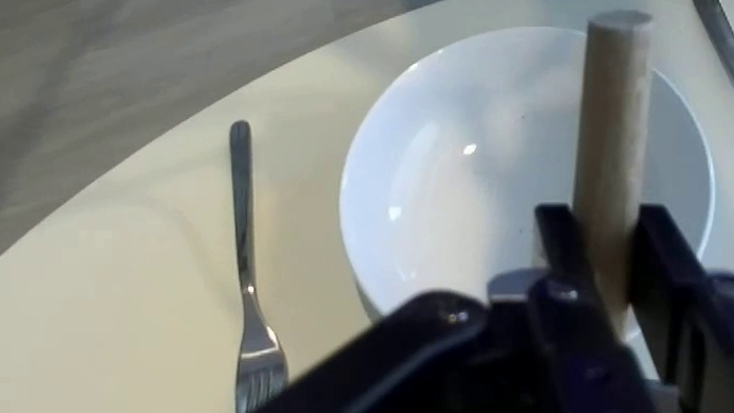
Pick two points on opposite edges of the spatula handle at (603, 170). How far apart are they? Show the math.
Actual size ≈ 1.4 cm
Edges: (575, 168), (643, 174)
Apparent size = √((643 - 575)² + (174 - 168)²) = 68 px
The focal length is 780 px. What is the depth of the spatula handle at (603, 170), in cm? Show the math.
Distance = focal length × actual size / apparent size = 780 × 1.4 / 68 = 16.1 cm
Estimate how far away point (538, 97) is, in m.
0.423
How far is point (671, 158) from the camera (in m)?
0.387
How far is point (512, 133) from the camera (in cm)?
42.3
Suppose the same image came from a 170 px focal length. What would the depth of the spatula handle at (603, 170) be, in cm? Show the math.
Distance = focal length × actual size / apparent size = 170 × 1.4 / 68 = 3.5 cm
